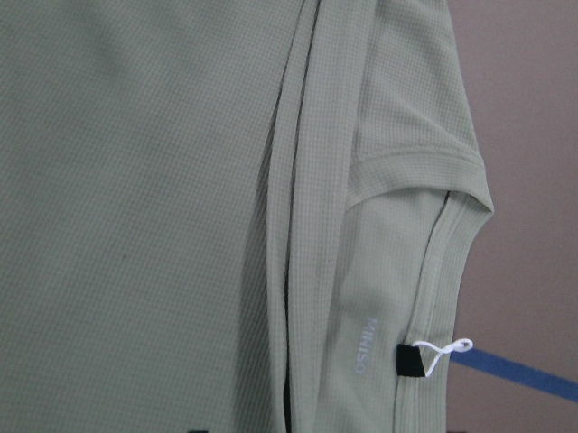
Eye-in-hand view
### Depth reading at the spot at pixel (369, 58)?
0.231 m.

### Tell me the distance from the viewpoint to the spot at pixel (52, 63).
0.187 m.

### Which is the more distant of the spot at pixel (181, 257) and the spot at pixel (481, 216)?
The spot at pixel (481, 216).

### For this image, determine the depth of the spot at pixel (496, 73).
0.250 m.

